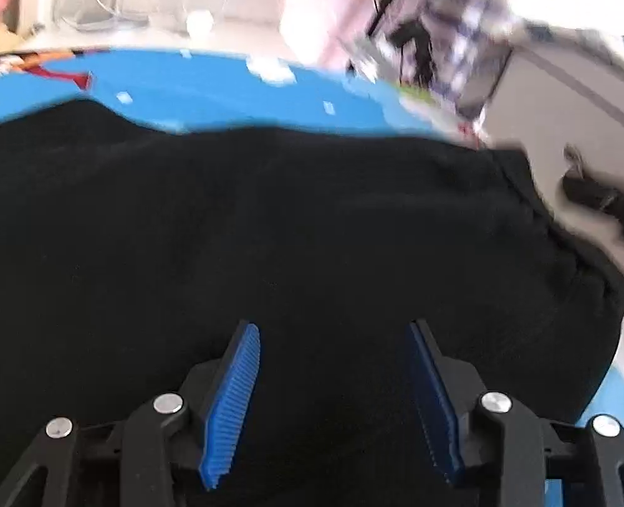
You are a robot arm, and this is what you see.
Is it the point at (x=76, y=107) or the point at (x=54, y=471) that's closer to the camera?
The point at (x=54, y=471)
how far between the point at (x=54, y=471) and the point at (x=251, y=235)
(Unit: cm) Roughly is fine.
14 cm
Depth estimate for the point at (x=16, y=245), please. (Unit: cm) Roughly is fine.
14 cm
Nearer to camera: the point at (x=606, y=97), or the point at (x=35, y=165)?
The point at (x=35, y=165)
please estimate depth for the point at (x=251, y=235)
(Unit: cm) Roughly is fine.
18 cm
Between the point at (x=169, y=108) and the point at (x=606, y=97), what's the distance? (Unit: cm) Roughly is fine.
44 cm
